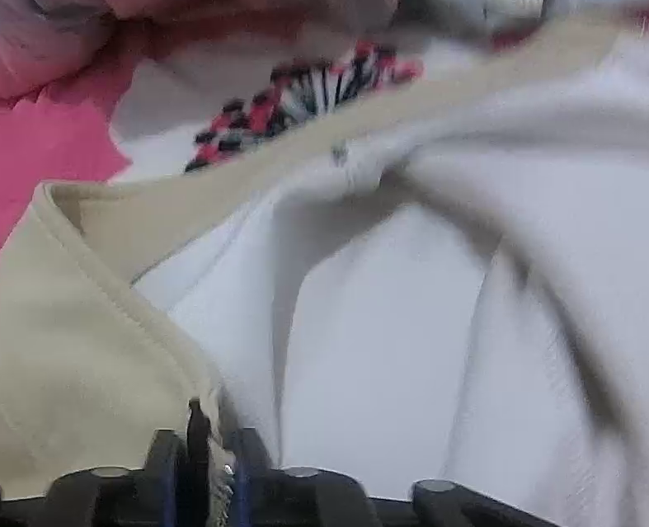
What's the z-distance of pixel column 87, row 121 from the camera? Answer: 11.6 inches
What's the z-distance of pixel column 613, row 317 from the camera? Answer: 5.3 inches
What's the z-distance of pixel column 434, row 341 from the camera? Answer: 6.3 inches
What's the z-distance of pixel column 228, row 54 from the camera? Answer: 11.6 inches
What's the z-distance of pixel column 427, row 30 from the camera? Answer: 10.4 inches
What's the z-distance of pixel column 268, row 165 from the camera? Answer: 7.4 inches
